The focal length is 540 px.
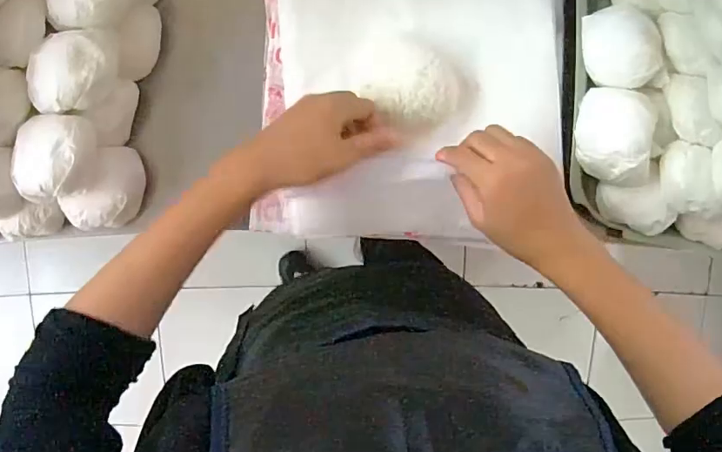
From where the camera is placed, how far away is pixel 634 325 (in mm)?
371

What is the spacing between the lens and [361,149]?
0.42 m

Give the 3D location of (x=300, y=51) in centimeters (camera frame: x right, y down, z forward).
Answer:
(-5.2, -15.9, 46.4)

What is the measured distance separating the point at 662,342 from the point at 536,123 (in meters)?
0.22

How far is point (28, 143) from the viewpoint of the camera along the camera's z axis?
1.283 ft

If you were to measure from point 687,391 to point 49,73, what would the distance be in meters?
0.57

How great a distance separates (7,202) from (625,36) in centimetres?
56.7

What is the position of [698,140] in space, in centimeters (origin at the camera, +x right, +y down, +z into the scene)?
(30.5, -9.5, 41.7)

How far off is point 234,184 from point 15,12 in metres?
0.28

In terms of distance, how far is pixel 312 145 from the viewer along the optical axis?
0.39 metres

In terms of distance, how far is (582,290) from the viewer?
38.2 cm

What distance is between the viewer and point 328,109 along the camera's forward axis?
40.4 centimetres

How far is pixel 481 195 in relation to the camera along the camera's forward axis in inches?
15.21

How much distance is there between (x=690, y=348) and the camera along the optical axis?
36.6 centimetres

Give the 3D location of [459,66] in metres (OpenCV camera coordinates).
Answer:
(0.088, -0.147, 0.466)

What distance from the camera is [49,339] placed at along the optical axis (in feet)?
1.00
